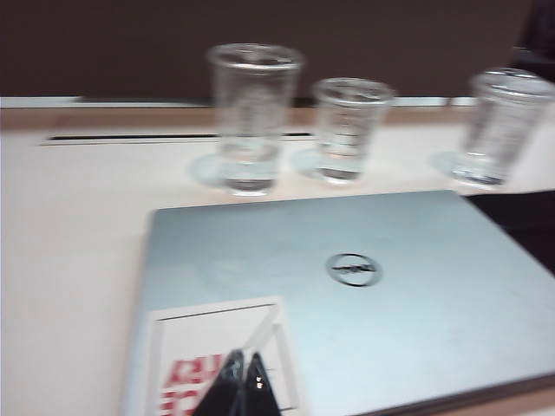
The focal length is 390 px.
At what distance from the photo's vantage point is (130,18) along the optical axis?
1.914 feet

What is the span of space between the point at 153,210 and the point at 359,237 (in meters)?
0.210

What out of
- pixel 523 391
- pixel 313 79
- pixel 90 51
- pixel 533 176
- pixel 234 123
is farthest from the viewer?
pixel 313 79

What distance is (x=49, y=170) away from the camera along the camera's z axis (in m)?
0.464

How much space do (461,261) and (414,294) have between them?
6.7cm

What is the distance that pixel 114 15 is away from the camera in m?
0.577

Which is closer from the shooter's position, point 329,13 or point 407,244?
point 407,244

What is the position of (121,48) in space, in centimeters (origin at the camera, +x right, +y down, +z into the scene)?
(-24.9, -24.5, 60.5)

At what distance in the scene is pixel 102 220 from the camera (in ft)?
1.258

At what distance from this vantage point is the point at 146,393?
0.705ft

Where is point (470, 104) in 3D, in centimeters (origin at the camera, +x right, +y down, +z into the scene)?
(37.8, -21.3, 80.7)

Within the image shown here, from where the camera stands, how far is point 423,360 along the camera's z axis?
24.6 cm

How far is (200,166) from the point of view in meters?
0.495

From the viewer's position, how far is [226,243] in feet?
1.089

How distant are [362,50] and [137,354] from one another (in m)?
0.614

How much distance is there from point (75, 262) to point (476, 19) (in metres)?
0.725

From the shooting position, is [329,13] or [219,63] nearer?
[219,63]
